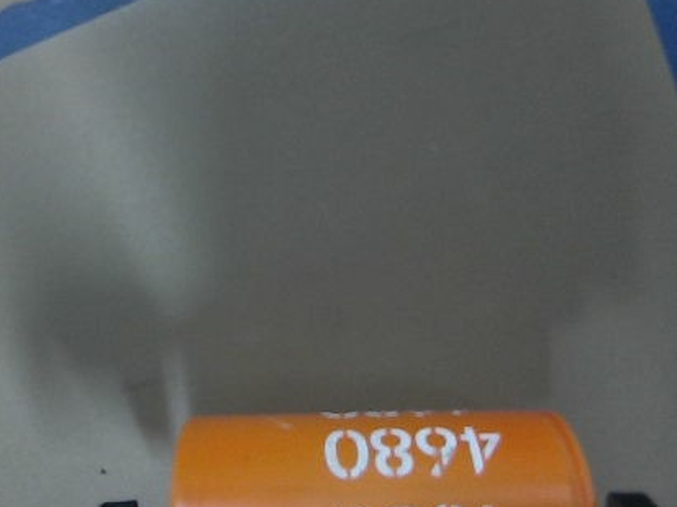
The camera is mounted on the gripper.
Question: What depth would a depth sensor at the camera report for point 41,424?
1: 4.2 inches
2: 7.2 inches
Answer: 2

Question: camera to point 448,135 distance pls
1: 7.0 inches
2: 2.2 inches
3: 3.3 inches
4: 4.8 inches
Answer: 1

Question: Point 435,291 closer than 5 inches to the lens?
1: Yes
2: No
Answer: 2

Question: How far into the scene is point 97,315, counting from the camera?
1: 3.9 inches
2: 12.7 inches
3: 7.1 inches
Answer: 3

Question: From this vantage point, how far off is point 79,240?
1: 7.0 inches
2: 43.1 inches
3: 12.8 inches
4: 23.5 inches
Answer: 1

Question: What's the camera's distance to point 327,48?
1: 21.1 inches
2: 12.0 inches
3: 37.0 inches
4: 6.8 inches
Answer: 4

